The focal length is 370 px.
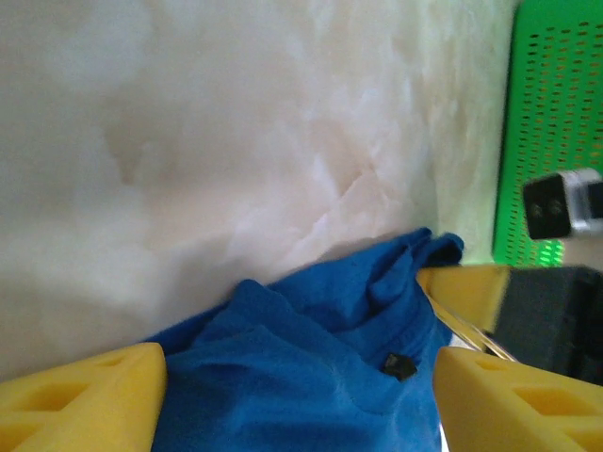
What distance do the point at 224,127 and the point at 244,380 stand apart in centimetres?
7.2

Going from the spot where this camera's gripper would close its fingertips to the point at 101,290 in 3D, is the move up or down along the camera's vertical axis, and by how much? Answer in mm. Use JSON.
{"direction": "up", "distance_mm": 20}

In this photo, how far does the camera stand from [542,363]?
0.18m

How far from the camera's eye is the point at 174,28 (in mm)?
91

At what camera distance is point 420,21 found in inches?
7.74

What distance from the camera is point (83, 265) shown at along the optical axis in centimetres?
8.3

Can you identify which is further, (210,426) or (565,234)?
(565,234)

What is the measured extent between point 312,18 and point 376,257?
113 millimetres

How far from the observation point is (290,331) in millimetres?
123

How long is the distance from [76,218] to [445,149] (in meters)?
0.24

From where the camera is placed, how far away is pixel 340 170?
0.16m

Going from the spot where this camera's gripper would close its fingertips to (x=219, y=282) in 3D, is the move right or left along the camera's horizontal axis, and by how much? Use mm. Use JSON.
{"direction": "left", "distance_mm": 24}

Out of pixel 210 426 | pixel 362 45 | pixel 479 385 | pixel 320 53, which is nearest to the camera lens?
pixel 479 385

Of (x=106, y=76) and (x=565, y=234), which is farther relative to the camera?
(x=565, y=234)

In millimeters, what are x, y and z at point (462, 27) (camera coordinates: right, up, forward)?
(112, 135, 246)

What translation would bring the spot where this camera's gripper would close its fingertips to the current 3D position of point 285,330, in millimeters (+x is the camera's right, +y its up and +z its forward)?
(-4, 1, 29)

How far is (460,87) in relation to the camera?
26.2 cm

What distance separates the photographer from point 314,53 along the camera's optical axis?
133 millimetres

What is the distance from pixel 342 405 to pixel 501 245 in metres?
0.38

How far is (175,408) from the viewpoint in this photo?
9.5 cm

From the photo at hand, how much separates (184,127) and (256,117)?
0.03m

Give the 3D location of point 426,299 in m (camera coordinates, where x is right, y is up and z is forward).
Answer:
(0.074, -0.040, 0.208)

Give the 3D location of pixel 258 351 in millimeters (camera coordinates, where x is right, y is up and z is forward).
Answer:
(-10, -35, 106)

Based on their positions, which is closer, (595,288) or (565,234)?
(595,288)

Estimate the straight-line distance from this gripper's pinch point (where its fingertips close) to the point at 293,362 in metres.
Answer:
0.02

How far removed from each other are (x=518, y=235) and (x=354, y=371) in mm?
358

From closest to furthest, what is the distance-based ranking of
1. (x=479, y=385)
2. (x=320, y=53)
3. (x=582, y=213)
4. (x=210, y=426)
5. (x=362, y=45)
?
(x=479, y=385) → (x=210, y=426) → (x=320, y=53) → (x=362, y=45) → (x=582, y=213)
